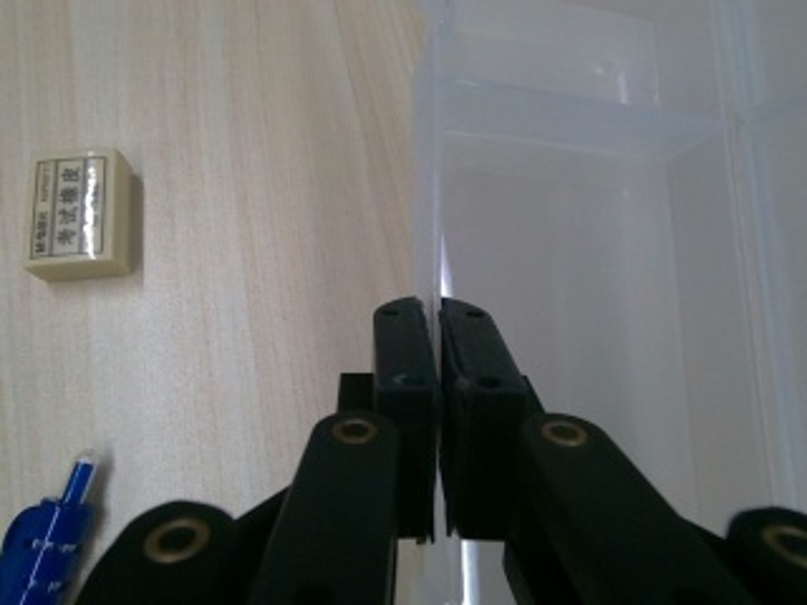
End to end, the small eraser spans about 3 cm.
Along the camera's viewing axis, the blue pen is 12 cm out.
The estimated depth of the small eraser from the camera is 14 cm.
